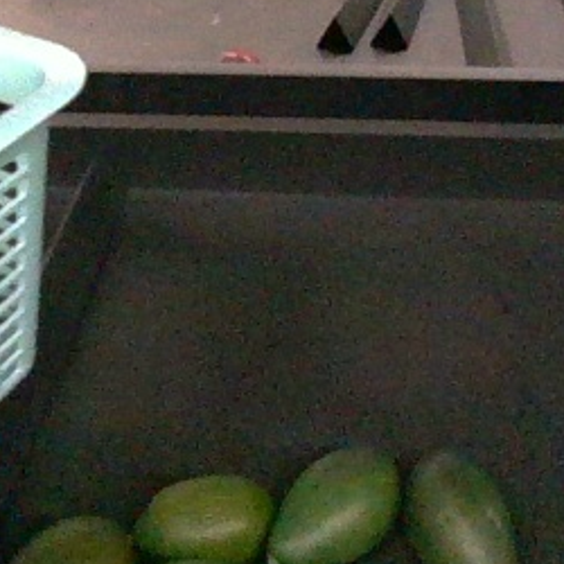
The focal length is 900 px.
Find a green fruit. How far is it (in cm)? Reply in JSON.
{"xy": [339, 506], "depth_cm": 51.7}
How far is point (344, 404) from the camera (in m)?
0.624
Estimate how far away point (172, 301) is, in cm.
72.4
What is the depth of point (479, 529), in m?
0.505
